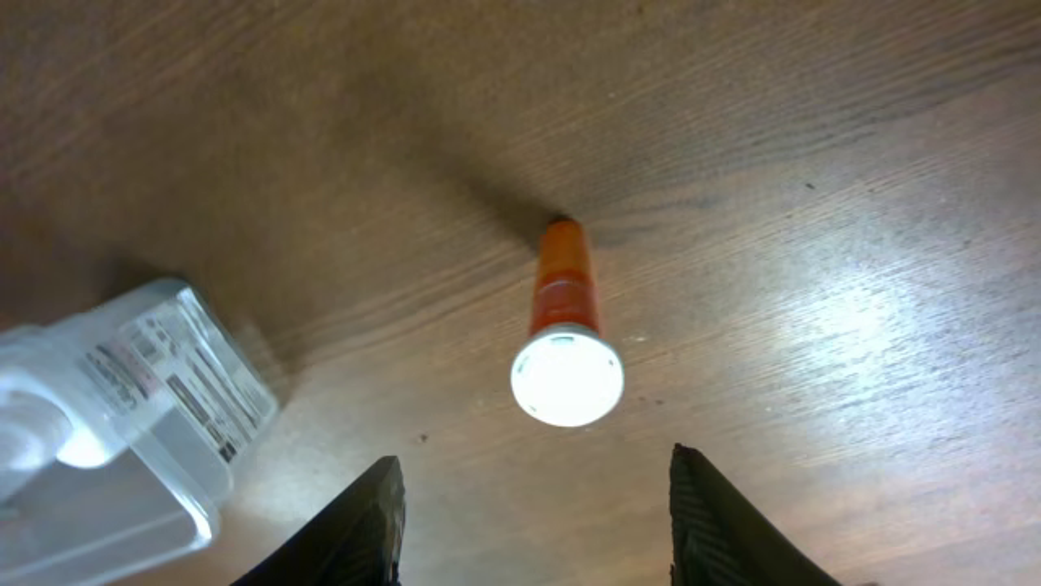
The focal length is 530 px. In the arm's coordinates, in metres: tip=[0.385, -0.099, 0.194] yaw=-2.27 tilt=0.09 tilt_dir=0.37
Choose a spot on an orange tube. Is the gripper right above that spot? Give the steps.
Orange tube: pixel (565, 287)
Going straight down, the gripper lands at: (546, 213)
Error right in the image ≈ 0.010 m
Error up in the image ≈ -0.004 m
Image right, in the arm's axes = (cos(yaw), sin(yaw)) = (cos(-2.27), sin(-2.27)) = (-0.644, -0.765)
Image up, in the arm's axes = (-sin(yaw), cos(yaw)) = (0.765, -0.644)
Move = error right × image right + error up × image up = 0.010 × (-0.644, -0.765) + (-0.004) × (0.765, -0.644) = (-0.010, -0.005) m
Goal = tip + move = (0.385, -0.099) + (-0.010, -0.005) = (0.375, -0.104) m
Distance to move = √((-0.010)² + (-0.005)²) = 0.011 m
Lined up (within 0.02 m)? 0.011 < 0.02, so yes
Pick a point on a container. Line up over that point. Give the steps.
Container: pixel (139, 407)
Going straight down, the gripper lands at: (546, 213)
Error right in the image ≈ -0.194 m
Error up in the image ≈ -0.081 m
Image right, in the arm's axes = (cos(yaw), sin(yaw)) = (cos(-2.27), sin(-2.27)) = (-0.644, -0.765)
Image up, in the arm's axes = (-sin(yaw), cos(yaw)) = (0.765, -0.644)
Move = error right × image right + error up × image up = -0.194 × (-0.644, -0.765) + (-0.081) × (0.765, -0.644) = (0.063, 0.201) m
Goal = tip + move = (0.385, -0.099) + (0.063, 0.201) = (0.448, 0.102) m
Distance to move = √(0.063² + 0.201²) = 0.211 m
Lined up to begin with (within 0.02 m)? 0.211 ≥ 0.02, so no
